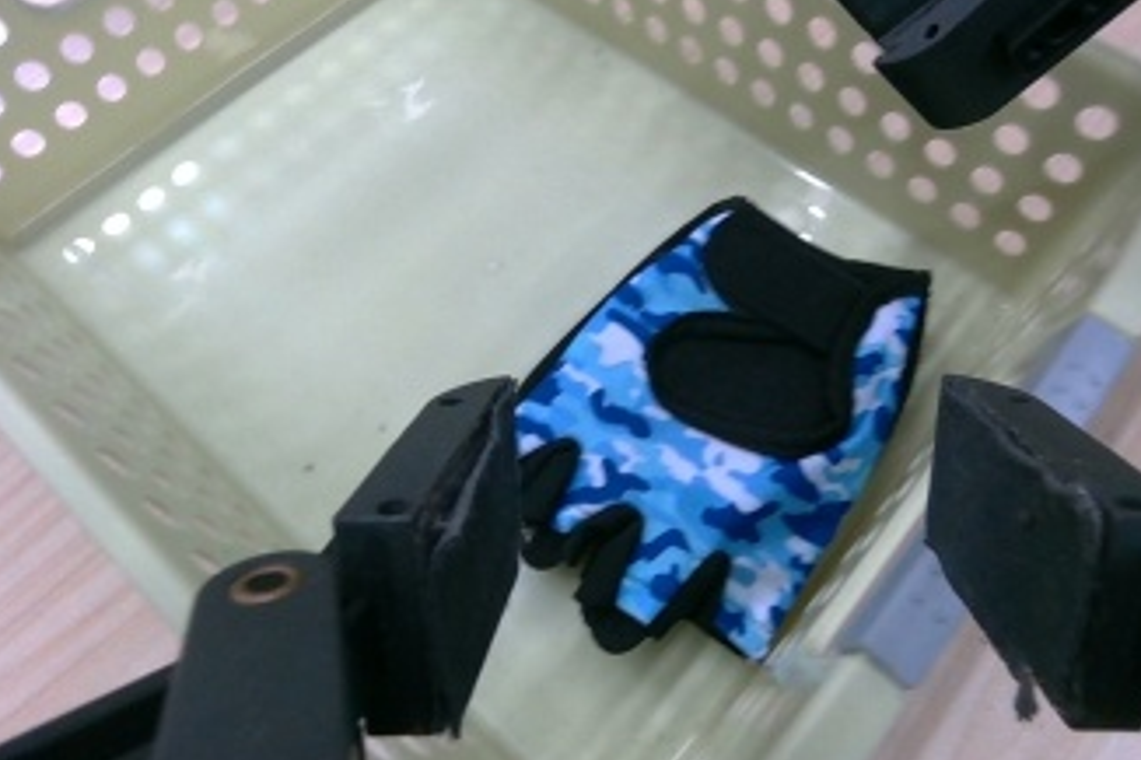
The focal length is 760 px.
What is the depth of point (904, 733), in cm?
18.8
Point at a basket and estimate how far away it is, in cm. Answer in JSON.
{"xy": [309, 173], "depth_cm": 25.9}
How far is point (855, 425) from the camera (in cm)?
18.9
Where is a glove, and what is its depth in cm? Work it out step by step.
Location: (712, 401)
Endpoints: (595, 631), (792, 237)
Size in the image = sqrt((792 - 595)^2 + (631 - 237)^2) = 441 px
True size: about 11.5 cm
Distance from the camera = focal length * true size / size in the image = 760 * 11.5 / 441 = 19.8 cm
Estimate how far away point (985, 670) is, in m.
0.19
